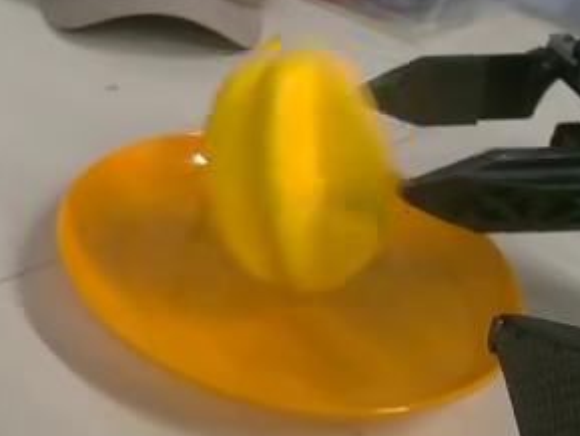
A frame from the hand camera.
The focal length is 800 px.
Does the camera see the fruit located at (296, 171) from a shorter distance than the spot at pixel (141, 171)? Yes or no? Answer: Yes.
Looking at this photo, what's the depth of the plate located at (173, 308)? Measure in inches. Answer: 11.9
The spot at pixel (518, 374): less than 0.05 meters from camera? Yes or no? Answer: No.
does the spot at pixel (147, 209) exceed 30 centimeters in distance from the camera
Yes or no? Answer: Yes.
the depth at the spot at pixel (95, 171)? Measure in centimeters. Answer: 34.3
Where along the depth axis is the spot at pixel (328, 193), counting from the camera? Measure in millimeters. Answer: 272
